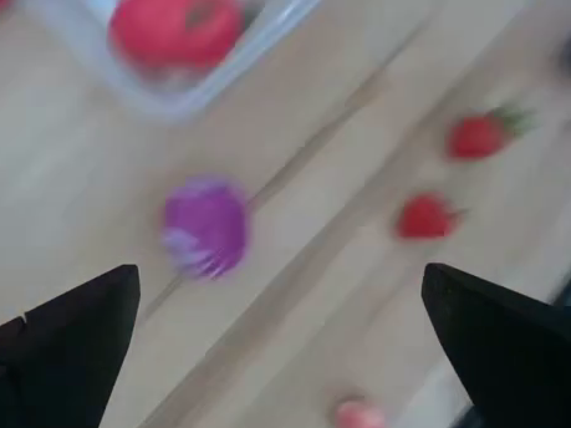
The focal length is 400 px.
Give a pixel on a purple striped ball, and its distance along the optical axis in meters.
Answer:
[205,227], 0.195 meters

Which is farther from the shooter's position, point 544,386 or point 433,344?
point 433,344

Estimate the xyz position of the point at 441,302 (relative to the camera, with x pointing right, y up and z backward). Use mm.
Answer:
(38, -22, -103)

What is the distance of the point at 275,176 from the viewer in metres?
0.255

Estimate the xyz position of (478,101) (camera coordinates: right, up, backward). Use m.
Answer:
(0.141, 0.083, -0.310)

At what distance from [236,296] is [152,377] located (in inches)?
2.73

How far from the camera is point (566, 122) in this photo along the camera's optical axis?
34.1 cm

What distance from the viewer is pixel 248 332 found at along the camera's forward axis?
25.3cm

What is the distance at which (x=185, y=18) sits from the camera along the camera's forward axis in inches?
7.30

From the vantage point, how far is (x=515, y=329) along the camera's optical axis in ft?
0.259

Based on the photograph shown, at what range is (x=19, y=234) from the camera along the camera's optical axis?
20.5cm

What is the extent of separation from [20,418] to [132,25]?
0.598 feet

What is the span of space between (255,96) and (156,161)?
7.3cm

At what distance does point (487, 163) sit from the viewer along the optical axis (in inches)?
12.40

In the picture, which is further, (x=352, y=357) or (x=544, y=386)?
(x=352, y=357)

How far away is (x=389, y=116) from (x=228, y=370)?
7.85 inches

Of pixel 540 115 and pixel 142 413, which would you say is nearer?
pixel 142 413

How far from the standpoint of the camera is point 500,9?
31.3 cm
